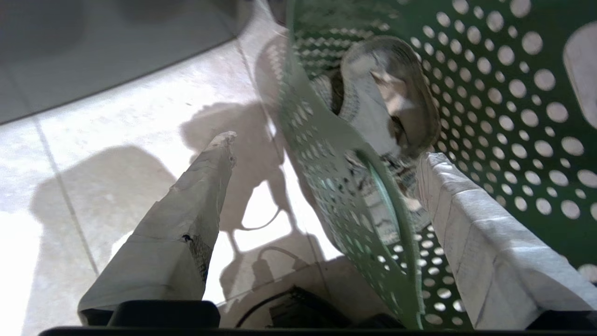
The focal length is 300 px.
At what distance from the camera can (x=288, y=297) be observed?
54.3 centimetres

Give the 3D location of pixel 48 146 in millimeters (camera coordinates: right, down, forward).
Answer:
(-392, -39, 473)

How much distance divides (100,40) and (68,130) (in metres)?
0.204

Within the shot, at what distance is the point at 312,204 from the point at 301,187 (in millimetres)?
38

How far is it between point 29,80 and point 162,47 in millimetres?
163

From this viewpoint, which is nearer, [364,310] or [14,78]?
[14,78]

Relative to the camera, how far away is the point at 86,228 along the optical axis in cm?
47.8

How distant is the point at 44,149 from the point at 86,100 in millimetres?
102

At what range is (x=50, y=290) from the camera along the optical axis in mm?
460

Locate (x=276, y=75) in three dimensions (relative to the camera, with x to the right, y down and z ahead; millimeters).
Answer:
(-42, -174, 556)

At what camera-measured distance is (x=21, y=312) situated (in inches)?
17.67

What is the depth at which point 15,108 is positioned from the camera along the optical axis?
0.397 m

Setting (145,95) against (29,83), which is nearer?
(29,83)

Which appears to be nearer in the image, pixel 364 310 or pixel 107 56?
pixel 107 56

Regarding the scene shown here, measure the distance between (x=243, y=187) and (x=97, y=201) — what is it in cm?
23.2

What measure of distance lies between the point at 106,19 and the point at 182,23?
0.351 ft

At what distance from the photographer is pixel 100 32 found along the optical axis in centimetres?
34.3

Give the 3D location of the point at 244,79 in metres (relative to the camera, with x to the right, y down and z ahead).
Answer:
(-0.100, -0.166, 0.555)

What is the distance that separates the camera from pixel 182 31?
43.5 cm

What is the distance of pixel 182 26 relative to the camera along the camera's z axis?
424mm

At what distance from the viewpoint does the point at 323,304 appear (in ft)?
1.804
